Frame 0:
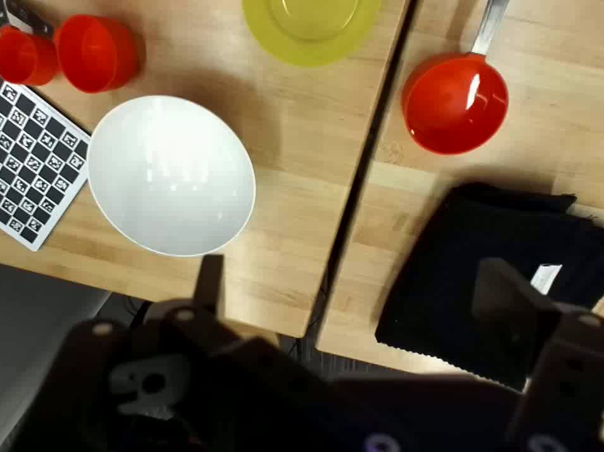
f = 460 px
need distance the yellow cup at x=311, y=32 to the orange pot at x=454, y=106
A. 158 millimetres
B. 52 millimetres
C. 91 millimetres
A. 158 millimetres
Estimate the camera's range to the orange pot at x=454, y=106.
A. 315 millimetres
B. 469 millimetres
B. 469 millimetres
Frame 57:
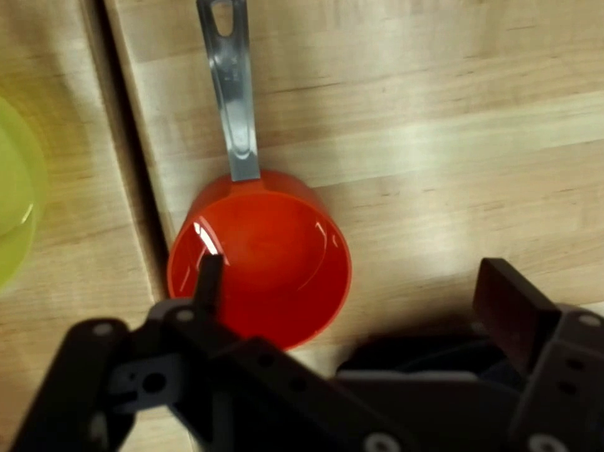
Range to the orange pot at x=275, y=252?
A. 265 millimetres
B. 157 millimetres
A. 265 millimetres
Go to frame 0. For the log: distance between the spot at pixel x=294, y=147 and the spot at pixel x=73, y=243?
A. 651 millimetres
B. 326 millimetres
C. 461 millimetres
B. 326 millimetres
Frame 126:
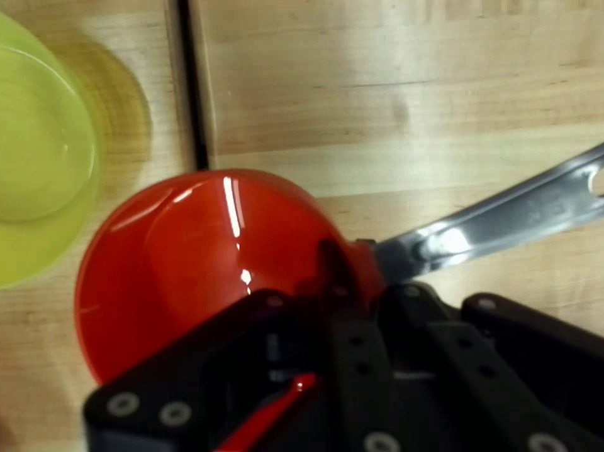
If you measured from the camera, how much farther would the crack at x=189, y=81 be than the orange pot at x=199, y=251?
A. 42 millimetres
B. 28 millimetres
A. 42 millimetres
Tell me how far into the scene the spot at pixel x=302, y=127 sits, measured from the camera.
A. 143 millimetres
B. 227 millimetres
B. 227 millimetres
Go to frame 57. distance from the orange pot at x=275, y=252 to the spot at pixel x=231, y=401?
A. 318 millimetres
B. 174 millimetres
B. 174 millimetres
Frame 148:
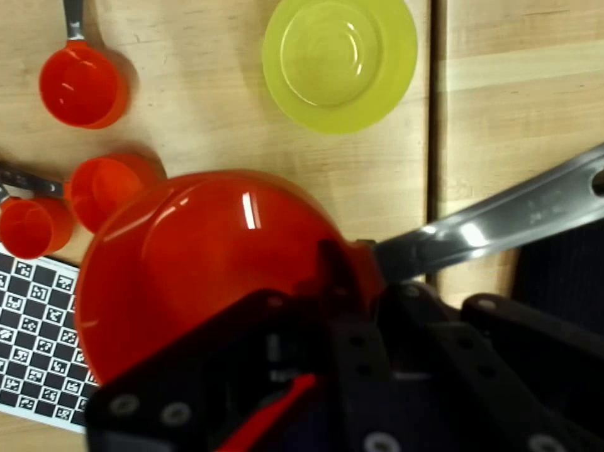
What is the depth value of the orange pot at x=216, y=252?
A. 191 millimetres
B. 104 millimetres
A. 191 millimetres
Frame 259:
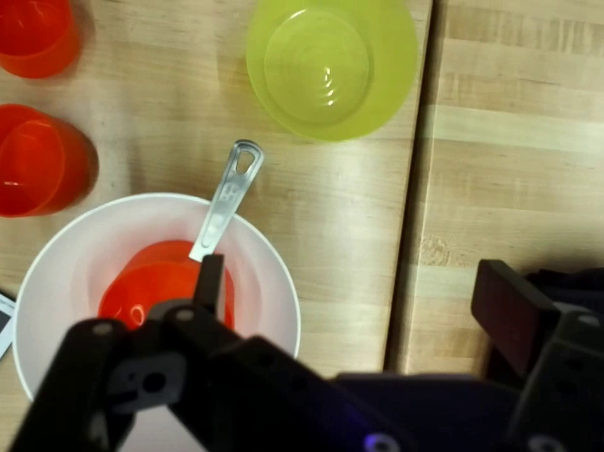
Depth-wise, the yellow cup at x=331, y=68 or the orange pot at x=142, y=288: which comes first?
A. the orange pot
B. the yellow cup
A. the orange pot
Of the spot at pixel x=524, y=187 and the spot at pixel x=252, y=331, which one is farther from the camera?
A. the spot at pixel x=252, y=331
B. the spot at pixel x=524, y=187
B. the spot at pixel x=524, y=187
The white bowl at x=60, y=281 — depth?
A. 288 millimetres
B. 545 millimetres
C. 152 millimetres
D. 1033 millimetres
A. 288 millimetres
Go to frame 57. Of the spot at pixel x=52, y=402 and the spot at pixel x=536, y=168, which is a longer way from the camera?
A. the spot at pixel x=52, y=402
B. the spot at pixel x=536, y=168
B. the spot at pixel x=536, y=168
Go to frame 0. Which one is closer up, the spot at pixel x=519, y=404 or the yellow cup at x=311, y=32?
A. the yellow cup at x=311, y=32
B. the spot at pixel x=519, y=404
B. the spot at pixel x=519, y=404
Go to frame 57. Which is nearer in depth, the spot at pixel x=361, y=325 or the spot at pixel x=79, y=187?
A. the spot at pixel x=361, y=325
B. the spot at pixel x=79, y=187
B. the spot at pixel x=79, y=187
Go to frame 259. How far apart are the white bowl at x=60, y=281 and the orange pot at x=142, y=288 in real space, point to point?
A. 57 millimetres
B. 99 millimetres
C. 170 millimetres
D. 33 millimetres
A. 57 millimetres
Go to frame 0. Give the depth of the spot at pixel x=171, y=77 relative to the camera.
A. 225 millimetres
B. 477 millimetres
B. 477 millimetres
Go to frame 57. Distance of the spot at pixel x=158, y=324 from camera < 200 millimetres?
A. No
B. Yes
B. Yes
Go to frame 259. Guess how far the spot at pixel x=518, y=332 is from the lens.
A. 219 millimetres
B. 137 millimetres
B. 137 millimetres
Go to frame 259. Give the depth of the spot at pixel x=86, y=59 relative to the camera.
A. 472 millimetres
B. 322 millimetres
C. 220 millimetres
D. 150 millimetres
B. 322 millimetres
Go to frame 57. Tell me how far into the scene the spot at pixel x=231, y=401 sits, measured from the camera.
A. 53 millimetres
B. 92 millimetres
B. 92 millimetres
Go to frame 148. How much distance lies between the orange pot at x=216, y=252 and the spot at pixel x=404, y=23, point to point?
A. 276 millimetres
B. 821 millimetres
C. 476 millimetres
A. 276 millimetres
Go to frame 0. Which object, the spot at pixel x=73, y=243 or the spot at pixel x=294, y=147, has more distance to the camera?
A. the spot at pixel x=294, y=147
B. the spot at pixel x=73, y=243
B. the spot at pixel x=73, y=243
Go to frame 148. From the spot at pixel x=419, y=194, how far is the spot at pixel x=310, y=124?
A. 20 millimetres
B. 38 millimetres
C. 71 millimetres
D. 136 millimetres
D. 136 millimetres
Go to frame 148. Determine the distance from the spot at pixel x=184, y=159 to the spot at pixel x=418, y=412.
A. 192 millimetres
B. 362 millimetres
B. 362 millimetres
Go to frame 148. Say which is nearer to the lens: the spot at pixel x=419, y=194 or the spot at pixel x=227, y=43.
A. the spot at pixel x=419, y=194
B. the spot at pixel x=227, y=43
B. the spot at pixel x=227, y=43
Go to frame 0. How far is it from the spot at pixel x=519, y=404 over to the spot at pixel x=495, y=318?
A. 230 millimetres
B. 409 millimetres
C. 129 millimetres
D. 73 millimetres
D. 73 millimetres
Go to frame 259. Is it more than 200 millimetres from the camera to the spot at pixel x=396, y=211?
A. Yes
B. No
A. Yes
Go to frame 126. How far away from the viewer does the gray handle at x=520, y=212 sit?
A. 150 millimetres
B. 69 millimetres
A. 150 millimetres
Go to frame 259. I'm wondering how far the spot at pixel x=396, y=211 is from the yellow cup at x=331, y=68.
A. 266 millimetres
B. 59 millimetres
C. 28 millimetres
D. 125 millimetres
D. 125 millimetres
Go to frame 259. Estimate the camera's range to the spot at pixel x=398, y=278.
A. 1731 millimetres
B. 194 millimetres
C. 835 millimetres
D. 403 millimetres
D. 403 millimetres
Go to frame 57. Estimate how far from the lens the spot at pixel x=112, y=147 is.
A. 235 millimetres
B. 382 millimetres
A. 235 millimetres
